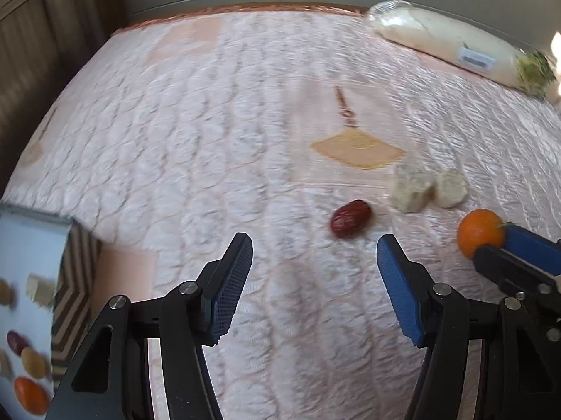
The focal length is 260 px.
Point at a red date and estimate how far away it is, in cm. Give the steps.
Location: (351, 219)
Opposite edges: (330, 232), (372, 208)
Apparent span = sqrt((372 - 330)^2 + (232 - 208)^2) = 48 px
Physical span ≈ 3.0 cm
Distance from the camera = focal length * physical span / apparent span = 260 * 3.0 / 48 = 16.2 cm
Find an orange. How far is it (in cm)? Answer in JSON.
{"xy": [480, 232], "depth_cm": 12.6}
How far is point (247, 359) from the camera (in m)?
0.110
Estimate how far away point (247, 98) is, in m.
0.225
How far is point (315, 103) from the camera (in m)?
0.229
